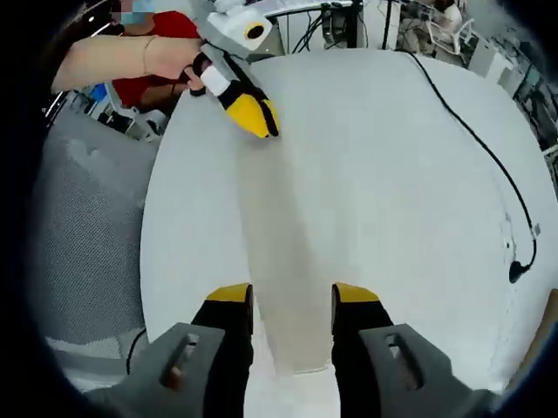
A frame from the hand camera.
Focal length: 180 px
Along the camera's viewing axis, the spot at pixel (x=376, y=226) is 18.0 centimeters out.
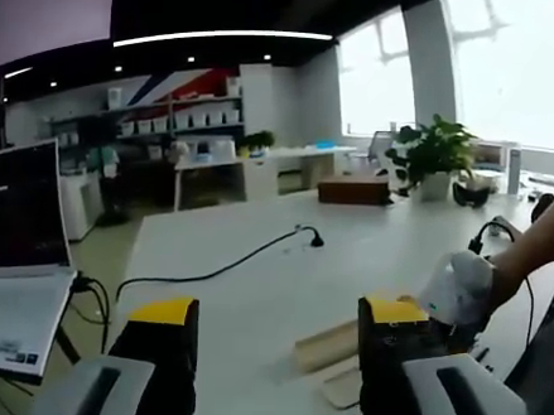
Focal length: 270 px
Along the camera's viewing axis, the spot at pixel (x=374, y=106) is 393.8 centimeters out.
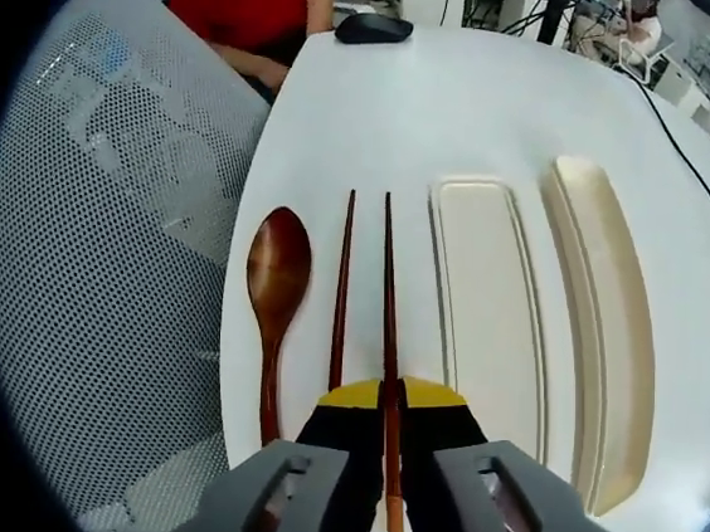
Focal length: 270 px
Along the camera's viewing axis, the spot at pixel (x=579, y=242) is 12.2 centimeters out.
